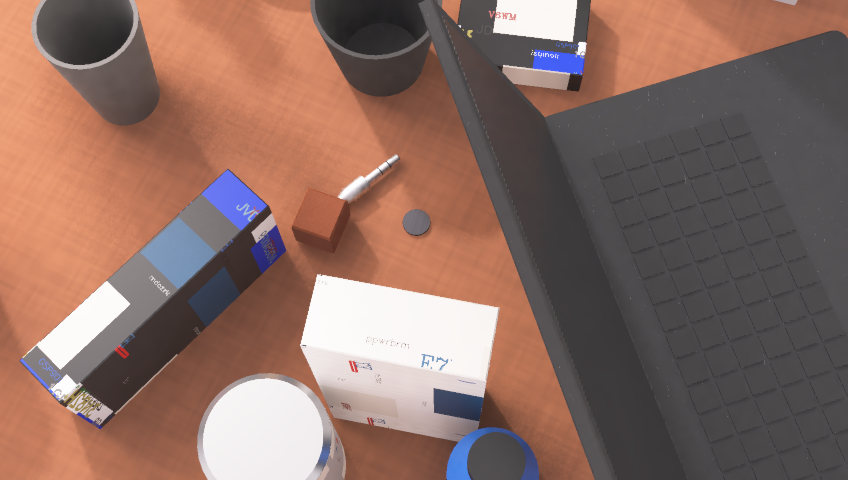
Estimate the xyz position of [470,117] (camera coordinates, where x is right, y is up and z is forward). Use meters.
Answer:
(0.024, 0.062, 0.571)

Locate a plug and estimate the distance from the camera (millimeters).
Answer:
[364,183], 770 millimeters

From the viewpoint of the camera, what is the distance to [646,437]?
0.624 meters

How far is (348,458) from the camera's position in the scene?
0.718 meters

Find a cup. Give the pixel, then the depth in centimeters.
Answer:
(375, 37), 81.8 centimeters

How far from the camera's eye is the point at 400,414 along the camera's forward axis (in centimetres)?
67.1

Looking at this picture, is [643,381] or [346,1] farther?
[346,1]

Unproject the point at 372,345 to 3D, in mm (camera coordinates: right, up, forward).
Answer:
(-25, -52, 552)

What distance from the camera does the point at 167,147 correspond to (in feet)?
2.606

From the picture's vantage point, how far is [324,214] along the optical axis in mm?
745

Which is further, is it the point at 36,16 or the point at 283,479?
the point at 36,16

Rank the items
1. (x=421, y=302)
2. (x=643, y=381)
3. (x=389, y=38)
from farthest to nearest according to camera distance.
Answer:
(x=389, y=38), (x=643, y=381), (x=421, y=302)

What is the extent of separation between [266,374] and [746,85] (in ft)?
1.315

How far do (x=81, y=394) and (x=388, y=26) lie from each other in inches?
13.49

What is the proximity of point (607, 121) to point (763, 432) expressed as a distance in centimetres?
23.5

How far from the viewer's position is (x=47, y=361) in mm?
656

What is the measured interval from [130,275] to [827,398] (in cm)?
44.3

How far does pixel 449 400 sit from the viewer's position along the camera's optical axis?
60.5cm

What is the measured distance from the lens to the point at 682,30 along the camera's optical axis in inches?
32.32
